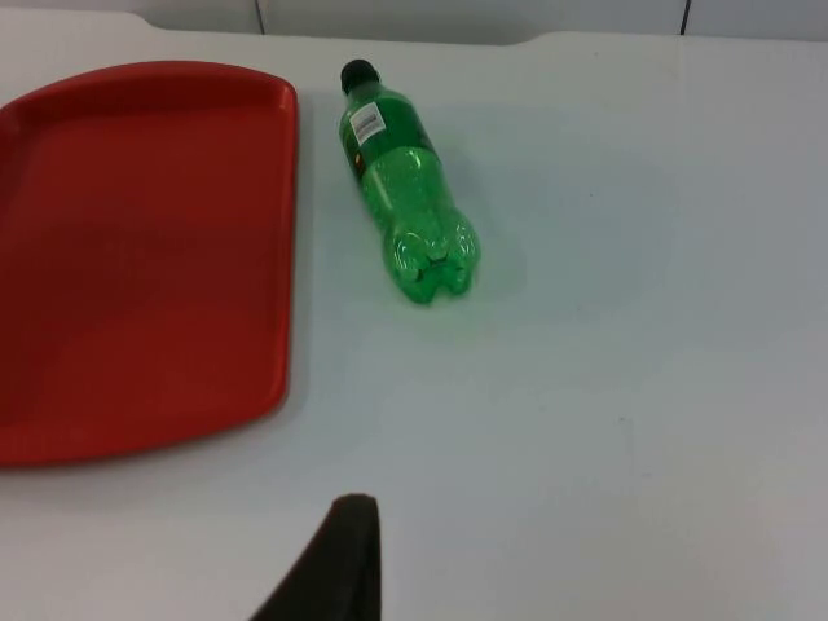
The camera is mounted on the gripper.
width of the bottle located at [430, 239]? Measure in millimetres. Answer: Around 55 millimetres, I'd say.
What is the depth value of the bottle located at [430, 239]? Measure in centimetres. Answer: I'd say 48.8 centimetres.
